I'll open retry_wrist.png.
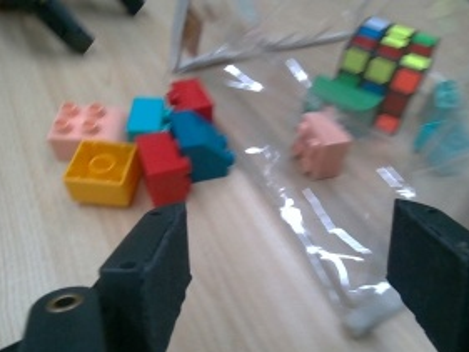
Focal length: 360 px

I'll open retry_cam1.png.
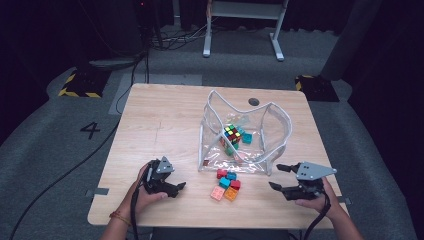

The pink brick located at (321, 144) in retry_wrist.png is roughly 0.03 meters across.
